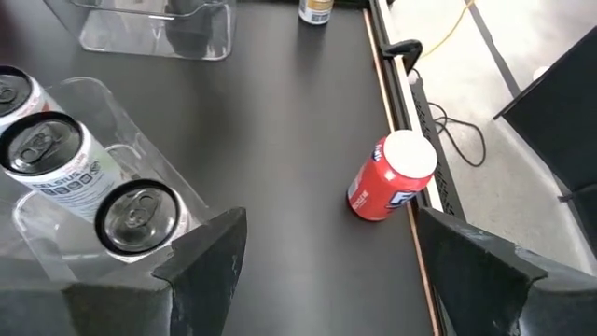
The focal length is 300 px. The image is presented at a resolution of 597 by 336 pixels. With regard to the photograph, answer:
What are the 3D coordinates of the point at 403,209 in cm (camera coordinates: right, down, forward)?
(13.7, 5.4, 41.0)

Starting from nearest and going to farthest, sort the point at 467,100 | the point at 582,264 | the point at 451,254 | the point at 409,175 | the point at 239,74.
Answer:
the point at 451,254
the point at 409,175
the point at 239,74
the point at 582,264
the point at 467,100

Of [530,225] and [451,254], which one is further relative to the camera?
[530,225]

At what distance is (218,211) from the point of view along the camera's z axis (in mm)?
373

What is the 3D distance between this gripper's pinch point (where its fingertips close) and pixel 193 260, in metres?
0.055

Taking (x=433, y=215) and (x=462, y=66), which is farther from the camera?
(x=462, y=66)

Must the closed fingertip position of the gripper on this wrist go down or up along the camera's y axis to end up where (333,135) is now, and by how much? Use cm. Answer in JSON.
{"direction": "up", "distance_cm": 6.9}

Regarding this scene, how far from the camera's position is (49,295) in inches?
1.35

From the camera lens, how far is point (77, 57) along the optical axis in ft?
1.473

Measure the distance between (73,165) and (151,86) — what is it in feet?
0.867

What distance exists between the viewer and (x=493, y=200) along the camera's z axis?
143.0cm

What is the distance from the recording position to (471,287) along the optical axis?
0.076 metres

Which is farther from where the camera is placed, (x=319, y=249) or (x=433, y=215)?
(x=319, y=249)

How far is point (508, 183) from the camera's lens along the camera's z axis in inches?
58.46

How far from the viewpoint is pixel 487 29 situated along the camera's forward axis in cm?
208.1

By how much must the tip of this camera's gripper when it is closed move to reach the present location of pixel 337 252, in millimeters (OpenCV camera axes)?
(32, 84, 262)

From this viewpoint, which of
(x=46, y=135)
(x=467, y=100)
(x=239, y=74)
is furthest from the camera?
(x=467, y=100)

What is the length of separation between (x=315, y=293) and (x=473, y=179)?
4.566ft

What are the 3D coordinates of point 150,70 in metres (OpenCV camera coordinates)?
(-0.232, -0.151, 0.456)

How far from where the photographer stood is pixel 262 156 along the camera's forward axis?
0.416 m

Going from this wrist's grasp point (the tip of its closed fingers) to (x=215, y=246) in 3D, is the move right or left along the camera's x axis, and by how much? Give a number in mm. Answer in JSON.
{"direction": "left", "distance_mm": 33}

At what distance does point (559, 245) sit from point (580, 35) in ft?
5.885

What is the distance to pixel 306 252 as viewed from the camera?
36.6cm

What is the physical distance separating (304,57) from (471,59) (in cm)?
182.3

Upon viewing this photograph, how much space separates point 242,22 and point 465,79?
5.550ft

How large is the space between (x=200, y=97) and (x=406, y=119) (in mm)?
313

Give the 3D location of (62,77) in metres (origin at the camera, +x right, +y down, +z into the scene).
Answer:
(-0.347, -0.134, 0.430)
